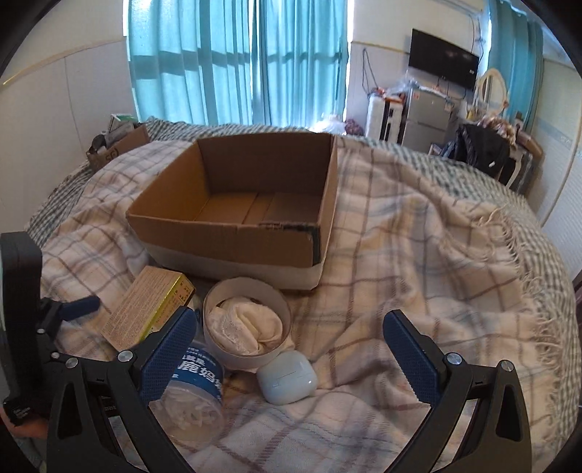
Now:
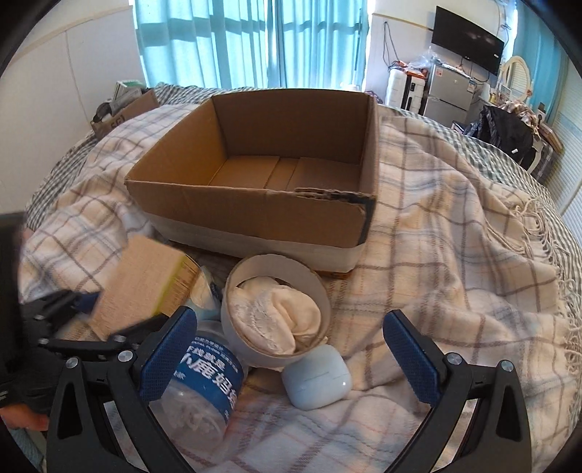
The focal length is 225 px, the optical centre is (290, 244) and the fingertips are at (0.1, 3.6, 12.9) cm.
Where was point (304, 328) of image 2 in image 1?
[269, 336]
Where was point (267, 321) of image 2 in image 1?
[233, 329]
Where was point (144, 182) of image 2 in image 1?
[142, 216]
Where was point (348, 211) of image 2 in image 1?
[299, 239]
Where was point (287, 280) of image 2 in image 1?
[259, 298]
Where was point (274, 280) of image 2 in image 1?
[247, 299]
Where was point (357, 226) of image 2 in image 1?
[308, 250]
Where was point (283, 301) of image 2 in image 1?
[245, 313]
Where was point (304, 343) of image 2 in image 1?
[271, 348]
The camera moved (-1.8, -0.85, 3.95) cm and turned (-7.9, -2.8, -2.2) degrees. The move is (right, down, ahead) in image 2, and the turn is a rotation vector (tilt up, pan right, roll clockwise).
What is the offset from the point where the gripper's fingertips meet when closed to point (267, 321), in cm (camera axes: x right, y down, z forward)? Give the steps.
Same point in image 1: (233, 329)
Lens distortion: too large to triangulate
Estimated depth ≈ 13.1 cm
Right of the camera ≈ -1.4 cm
Down from the camera ≈ 4.7 cm
From the fingertips = (right, down, depth) − fingertips = (-1.4, 4.7, 13.1) − (0.1, 3.6, 12.9) = (-1.5, 1.1, 0.2) cm
Would closing now pinch that exact spot? maybe
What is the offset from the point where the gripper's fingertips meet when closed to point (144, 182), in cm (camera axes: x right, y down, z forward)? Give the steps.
Same point in image 1: (142, 216)
Lens distortion: too large to triangulate
Estimated depth ≈ 15.1 cm
Right of the camera ≈ -12.0 cm
Down from the camera ≈ -5.1 cm
From the fingertips = (right, down, depth) − fingertips = (-12.0, -5.1, 15.1) − (0.1, 3.6, 12.9) = (-12.1, -8.7, 2.2) cm
Would closing now pinch that exact spot? no
